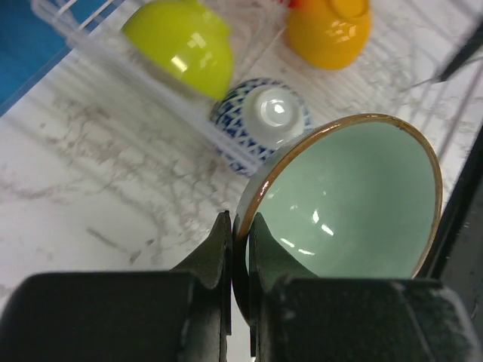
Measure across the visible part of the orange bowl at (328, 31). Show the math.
Real span ≈ 10.2 cm
Edge pixels: (285, 35), (369, 35)
Span in pixels = 369 − 285 = 84 px
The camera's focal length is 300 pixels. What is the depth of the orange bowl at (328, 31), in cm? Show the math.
Depth = focal length × real span ÷ span in pixels = 300 × 10.2 ÷ 84 = 36.4 cm
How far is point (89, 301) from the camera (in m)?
0.033
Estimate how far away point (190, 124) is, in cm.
35.1
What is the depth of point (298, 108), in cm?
29.8
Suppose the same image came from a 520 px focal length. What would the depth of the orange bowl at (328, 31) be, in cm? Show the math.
Depth = focal length × real span ÷ span in pixels = 520 × 10.2 ÷ 84 = 63.1 cm
